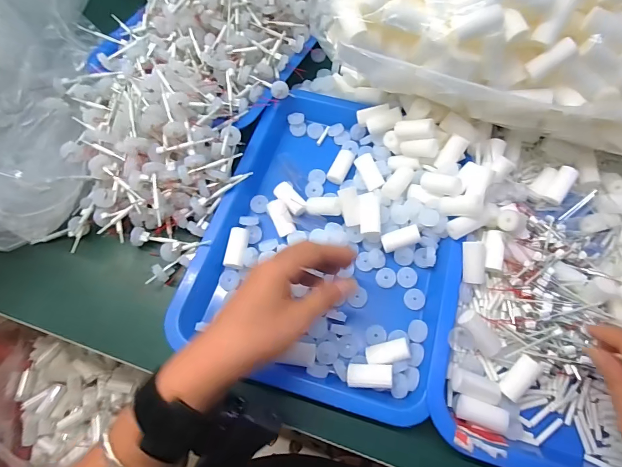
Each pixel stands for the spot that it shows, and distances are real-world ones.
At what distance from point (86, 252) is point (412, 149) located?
1.233ft

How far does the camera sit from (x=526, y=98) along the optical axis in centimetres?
32.1

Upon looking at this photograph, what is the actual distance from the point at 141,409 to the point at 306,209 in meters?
0.232

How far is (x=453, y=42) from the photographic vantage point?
290mm

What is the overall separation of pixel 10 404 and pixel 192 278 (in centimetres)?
57.5

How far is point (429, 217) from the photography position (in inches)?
14.39

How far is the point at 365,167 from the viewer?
0.397 m

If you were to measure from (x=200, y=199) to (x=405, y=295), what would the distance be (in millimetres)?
239

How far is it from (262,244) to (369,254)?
0.118 m

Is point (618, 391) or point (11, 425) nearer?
point (618, 391)

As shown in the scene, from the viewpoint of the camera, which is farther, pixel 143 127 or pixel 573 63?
pixel 143 127

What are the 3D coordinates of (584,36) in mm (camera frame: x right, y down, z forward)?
(243, -175, 287)

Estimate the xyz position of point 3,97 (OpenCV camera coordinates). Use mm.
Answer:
(-345, -155, 432)

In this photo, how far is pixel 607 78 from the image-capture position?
0.290 m

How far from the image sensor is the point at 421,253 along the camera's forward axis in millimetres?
378

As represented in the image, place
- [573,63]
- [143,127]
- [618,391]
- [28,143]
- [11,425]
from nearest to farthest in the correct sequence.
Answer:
[618,391], [573,63], [143,127], [28,143], [11,425]

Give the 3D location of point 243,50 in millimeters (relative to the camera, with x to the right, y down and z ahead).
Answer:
(-79, -218, 424)

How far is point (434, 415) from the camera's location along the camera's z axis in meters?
0.301

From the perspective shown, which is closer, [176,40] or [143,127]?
[143,127]

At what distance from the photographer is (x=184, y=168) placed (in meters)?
0.380

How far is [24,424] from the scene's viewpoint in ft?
2.232

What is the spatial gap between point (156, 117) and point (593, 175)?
48.5cm

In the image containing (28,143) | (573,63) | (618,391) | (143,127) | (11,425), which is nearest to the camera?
(618,391)
